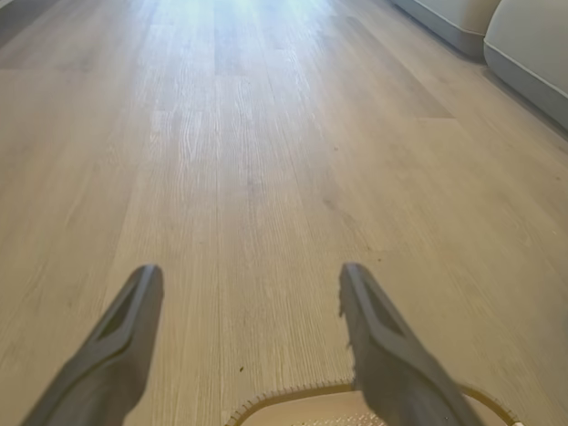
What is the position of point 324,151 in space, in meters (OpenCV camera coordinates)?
(0.102, -0.160, 1.178)

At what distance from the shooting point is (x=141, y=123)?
122.5 centimetres

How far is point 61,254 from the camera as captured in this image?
785 millimetres

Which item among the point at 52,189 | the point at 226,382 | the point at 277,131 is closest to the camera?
the point at 226,382

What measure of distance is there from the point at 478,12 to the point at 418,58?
0.925 ft

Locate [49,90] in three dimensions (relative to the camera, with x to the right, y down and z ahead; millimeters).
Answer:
(-736, -384, 1360)

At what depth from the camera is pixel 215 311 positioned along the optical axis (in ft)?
2.340

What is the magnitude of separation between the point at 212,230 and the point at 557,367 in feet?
2.057

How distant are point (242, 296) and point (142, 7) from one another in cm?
206.6

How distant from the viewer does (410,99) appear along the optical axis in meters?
1.526

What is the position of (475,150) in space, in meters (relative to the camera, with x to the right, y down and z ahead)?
(0.525, -0.174, 1.254)

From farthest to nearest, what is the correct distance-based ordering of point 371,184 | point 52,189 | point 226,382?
point 371,184
point 52,189
point 226,382

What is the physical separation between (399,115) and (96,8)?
67.01 inches

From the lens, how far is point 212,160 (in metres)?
1.099

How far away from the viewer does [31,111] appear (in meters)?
1.236

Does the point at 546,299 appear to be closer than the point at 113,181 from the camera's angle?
Yes

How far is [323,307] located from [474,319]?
0.831 ft

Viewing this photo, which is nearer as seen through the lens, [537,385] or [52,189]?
[537,385]

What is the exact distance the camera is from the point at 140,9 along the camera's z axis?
225.0cm

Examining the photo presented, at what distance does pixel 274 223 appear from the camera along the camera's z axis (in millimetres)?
911

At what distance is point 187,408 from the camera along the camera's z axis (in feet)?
1.891

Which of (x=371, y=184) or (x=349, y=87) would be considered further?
(x=349, y=87)

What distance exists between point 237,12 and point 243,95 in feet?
3.648
